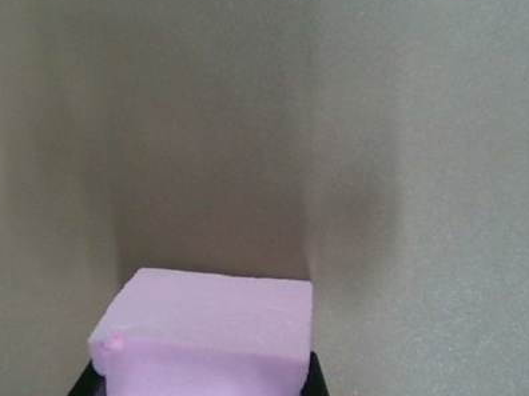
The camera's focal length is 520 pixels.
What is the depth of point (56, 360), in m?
0.21
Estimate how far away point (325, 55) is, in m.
0.17
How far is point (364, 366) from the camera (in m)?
0.18
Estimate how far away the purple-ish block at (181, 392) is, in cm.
13.3
